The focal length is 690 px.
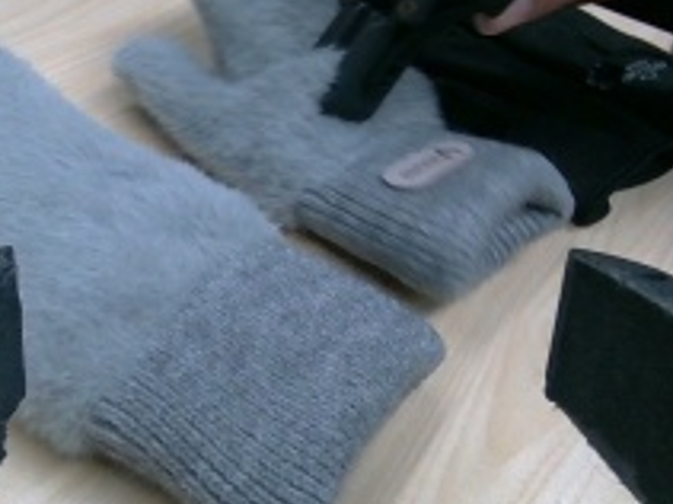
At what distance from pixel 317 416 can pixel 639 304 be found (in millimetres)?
93

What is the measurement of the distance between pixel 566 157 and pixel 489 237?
89 mm

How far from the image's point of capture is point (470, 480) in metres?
0.198

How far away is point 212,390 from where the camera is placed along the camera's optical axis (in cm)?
16.6

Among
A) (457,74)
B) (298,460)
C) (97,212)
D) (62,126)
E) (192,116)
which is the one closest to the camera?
(298,460)

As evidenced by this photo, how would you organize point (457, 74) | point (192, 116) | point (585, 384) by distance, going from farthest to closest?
1. point (457, 74)
2. point (192, 116)
3. point (585, 384)

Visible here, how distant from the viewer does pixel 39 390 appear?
0.165 m

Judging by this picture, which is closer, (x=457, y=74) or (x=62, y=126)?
(x=62, y=126)

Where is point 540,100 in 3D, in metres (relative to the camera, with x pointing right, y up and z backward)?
(0.090, 0.068, -0.328)

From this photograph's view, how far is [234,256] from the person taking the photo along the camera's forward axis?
0.198 m

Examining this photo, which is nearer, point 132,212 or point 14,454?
point 14,454

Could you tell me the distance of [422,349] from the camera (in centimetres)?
19.2

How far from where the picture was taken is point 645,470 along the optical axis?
89mm

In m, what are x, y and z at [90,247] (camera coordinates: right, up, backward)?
(-0.071, 0.001, -0.191)

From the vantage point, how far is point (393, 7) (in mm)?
265

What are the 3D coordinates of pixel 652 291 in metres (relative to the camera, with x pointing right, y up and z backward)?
(0.037, -0.005, -0.089)

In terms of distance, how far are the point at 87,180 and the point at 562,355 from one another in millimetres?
159

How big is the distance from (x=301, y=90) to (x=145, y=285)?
0.112 metres

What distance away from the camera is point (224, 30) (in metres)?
0.275

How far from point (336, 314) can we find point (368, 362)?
17 millimetres

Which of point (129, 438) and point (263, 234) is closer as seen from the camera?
point (129, 438)

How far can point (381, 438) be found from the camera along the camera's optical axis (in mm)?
201

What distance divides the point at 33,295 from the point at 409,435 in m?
0.113
